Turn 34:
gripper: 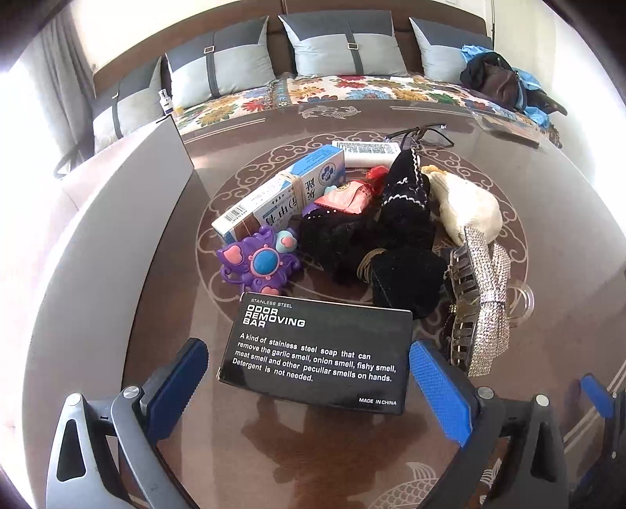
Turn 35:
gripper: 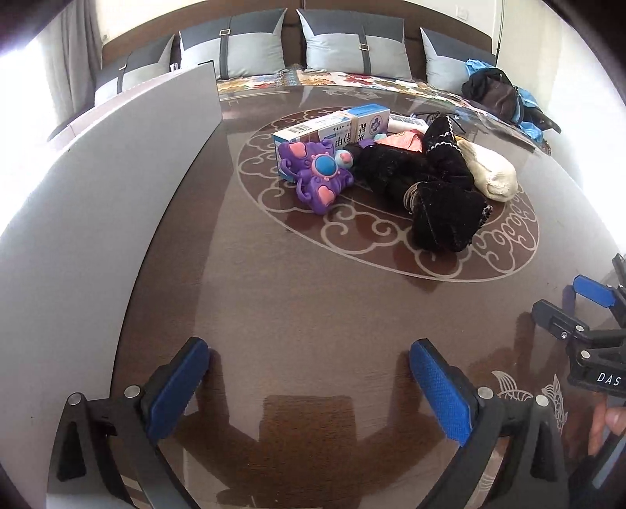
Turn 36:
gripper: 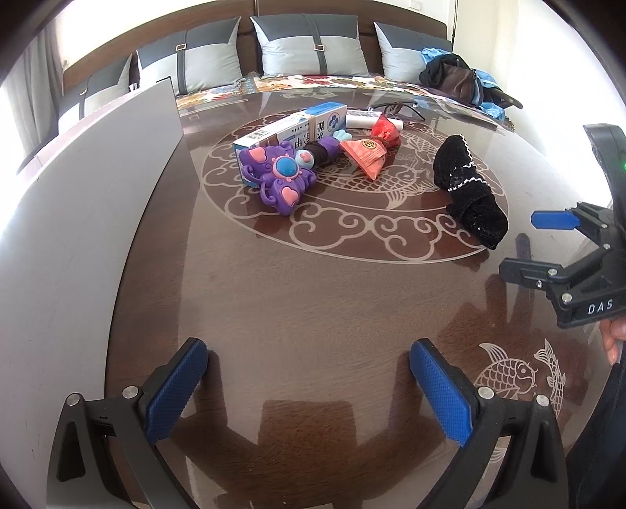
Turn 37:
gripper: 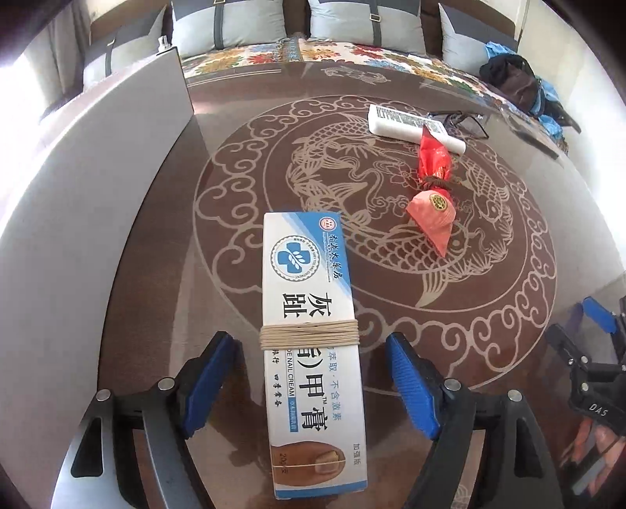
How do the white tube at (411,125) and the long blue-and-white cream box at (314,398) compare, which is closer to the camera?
the long blue-and-white cream box
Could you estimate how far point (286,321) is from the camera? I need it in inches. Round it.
approx. 4 inches
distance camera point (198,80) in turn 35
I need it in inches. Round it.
approx. 8 inches
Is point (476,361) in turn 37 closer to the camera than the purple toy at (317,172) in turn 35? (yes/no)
yes
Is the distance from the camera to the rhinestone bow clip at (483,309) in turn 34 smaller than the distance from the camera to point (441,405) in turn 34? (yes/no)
no
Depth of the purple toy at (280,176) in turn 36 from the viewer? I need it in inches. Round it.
approx. 6 inches
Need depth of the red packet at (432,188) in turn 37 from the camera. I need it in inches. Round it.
approx. 6 inches
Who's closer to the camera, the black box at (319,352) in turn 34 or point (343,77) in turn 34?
the black box at (319,352) in turn 34
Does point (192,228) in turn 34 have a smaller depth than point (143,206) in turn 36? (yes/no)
no
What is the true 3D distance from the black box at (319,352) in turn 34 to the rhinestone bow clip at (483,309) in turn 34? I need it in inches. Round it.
approx. 4 inches
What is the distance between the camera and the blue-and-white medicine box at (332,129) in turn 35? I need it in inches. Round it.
approx. 7 inches
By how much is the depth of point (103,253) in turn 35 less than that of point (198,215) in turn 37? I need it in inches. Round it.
2 inches
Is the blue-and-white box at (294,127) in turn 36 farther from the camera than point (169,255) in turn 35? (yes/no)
yes
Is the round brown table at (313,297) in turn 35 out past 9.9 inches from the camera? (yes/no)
no
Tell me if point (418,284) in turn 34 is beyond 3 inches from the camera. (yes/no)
yes
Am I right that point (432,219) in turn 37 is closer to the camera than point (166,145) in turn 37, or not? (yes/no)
yes
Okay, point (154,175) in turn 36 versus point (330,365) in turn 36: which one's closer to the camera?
point (330,365) in turn 36
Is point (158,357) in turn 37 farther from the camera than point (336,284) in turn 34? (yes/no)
no
